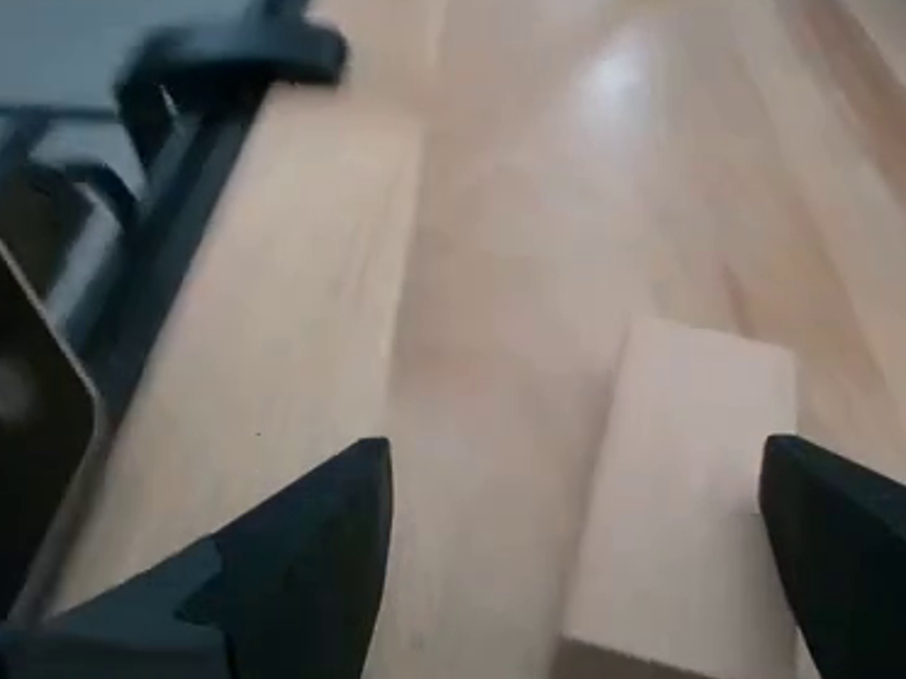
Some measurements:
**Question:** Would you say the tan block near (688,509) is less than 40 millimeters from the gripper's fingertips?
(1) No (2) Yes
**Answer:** (2) Yes

